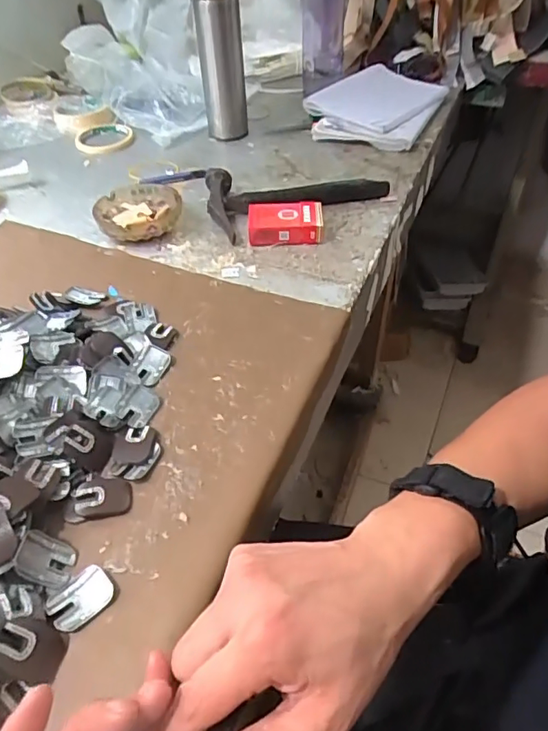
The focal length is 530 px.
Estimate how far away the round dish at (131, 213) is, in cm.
66.5
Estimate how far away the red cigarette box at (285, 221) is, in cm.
64.1
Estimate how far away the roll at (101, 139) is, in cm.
85.8
